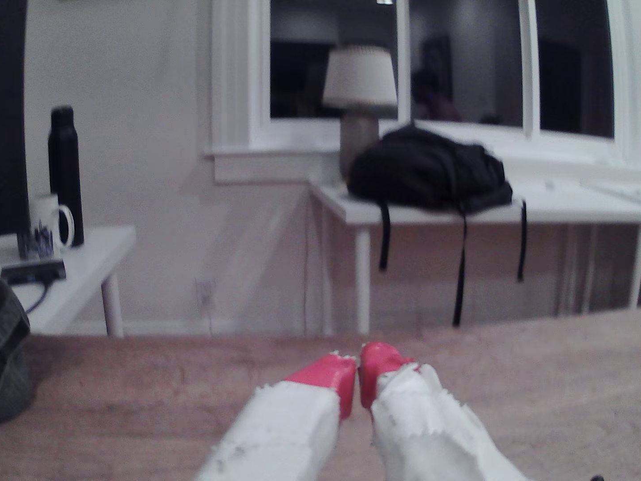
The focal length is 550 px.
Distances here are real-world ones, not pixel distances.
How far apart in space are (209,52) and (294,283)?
728mm

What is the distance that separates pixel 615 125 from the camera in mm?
1675

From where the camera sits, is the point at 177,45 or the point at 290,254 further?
the point at 290,254

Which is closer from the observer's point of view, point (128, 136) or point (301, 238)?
point (128, 136)

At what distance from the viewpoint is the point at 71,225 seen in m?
0.84

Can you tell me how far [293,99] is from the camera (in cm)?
151.0

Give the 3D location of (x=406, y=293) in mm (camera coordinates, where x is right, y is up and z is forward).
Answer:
(274, -169, 1732)

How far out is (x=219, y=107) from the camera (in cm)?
147.9

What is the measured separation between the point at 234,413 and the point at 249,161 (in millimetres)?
1180

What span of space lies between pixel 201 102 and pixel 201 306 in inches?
23.89

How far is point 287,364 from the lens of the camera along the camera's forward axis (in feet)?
1.68

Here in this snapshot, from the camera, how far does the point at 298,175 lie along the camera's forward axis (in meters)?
1.57

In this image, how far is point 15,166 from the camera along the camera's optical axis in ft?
2.03

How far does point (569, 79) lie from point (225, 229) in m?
1.24

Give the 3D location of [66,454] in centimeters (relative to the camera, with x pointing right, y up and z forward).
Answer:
(-18.7, -15.8, 33.8)

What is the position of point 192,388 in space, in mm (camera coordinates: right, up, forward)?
(-111, -129, 454)

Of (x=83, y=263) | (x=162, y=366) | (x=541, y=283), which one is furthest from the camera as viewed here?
(x=541, y=283)

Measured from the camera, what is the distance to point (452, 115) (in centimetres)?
160.0

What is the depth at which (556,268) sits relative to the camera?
71.05 inches

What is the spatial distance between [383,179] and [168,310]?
0.79m

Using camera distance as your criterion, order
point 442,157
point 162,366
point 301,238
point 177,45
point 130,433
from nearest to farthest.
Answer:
point 130,433 < point 162,366 < point 442,157 < point 177,45 < point 301,238

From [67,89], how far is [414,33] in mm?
1036

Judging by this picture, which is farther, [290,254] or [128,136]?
[290,254]
